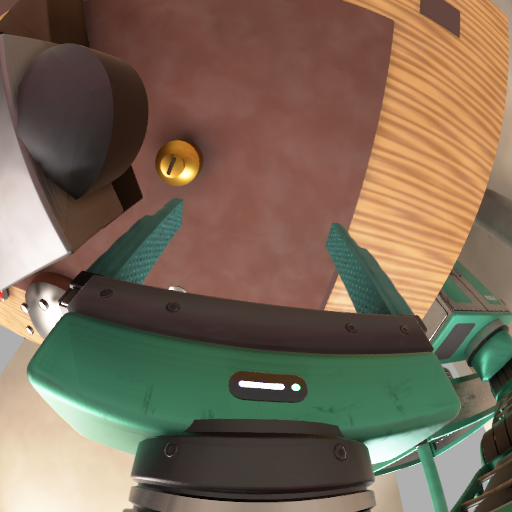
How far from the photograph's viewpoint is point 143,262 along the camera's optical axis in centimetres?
12.8

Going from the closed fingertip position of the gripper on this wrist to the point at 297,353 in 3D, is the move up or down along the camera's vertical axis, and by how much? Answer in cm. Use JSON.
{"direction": "down", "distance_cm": 5.6}

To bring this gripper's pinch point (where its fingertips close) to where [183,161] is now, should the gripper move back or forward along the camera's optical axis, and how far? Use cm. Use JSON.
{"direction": "forward", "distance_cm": 4.3}

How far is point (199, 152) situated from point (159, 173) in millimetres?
54

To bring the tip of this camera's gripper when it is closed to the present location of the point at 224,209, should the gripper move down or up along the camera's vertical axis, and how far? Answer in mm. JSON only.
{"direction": "up", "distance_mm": 34}

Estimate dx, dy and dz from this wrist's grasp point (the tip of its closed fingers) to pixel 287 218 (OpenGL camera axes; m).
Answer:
(0.042, 0.022, -0.122)

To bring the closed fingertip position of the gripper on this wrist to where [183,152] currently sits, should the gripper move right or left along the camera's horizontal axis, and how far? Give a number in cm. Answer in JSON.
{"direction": "left", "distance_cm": 8.2}

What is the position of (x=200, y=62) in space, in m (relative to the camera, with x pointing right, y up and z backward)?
(-0.067, 0.233, -0.225)

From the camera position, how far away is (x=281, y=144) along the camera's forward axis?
0.913 ft

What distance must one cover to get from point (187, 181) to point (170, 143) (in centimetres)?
5.1

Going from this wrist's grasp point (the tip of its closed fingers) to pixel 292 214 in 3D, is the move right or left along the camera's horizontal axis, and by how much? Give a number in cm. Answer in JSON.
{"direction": "right", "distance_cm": 4.9}

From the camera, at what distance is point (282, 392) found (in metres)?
0.051

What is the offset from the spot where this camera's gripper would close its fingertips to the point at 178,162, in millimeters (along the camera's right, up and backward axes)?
(-86, 74, -40)

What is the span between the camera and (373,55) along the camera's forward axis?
0.689 ft

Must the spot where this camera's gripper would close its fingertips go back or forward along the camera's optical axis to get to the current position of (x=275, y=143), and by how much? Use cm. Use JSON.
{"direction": "forward", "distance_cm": 7.2}

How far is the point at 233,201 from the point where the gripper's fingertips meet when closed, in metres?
0.122

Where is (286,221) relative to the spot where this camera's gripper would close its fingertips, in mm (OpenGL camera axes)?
(41, 18, -124)

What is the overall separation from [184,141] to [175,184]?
53mm

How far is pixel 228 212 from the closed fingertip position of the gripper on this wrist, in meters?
0.128

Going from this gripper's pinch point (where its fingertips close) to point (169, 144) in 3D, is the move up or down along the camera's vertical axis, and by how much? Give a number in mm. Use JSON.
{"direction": "up", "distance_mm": 99}
